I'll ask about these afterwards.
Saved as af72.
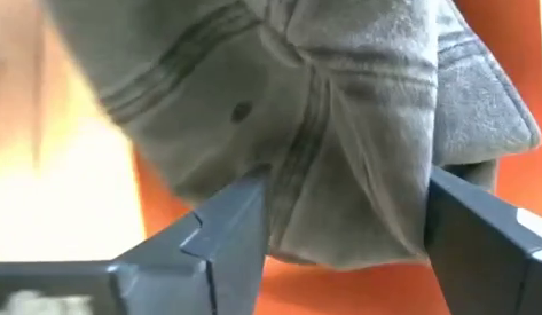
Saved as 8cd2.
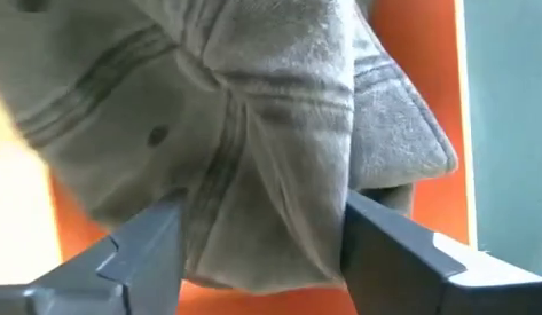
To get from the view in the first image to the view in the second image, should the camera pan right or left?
right
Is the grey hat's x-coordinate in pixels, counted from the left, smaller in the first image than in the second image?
no
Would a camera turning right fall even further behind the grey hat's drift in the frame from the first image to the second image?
yes
